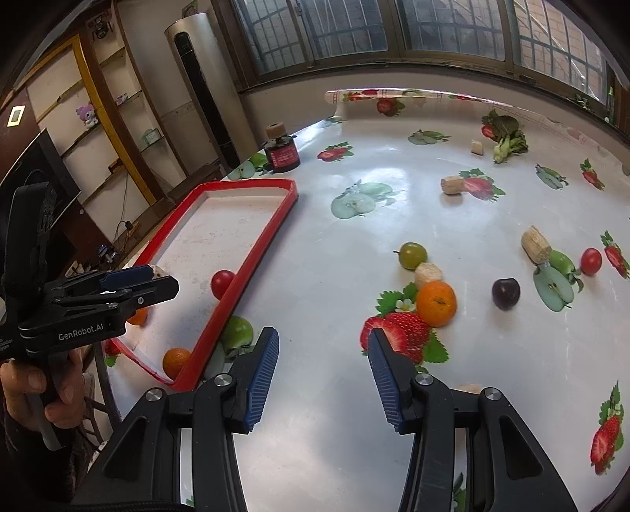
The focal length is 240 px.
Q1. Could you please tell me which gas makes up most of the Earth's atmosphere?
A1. Nitrogen makes up most of the Earth's atmosphere.

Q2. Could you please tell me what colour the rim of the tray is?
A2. The rim of the tray is red.

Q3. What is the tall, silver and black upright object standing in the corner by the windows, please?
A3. It looks like a floor-standing air conditioner.

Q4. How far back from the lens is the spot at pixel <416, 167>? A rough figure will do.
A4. 34 cm

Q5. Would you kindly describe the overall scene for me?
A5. A table with a shiny, fruit-patterned cover has various small fruit and vegetable items scattered across it, along with a tray and a small dark bottle. Black gripper jaws reach in from the bottom, and a hand holds another gripper device at the left. Behind the table are shelves, a tall appliance and a row of barred windows.

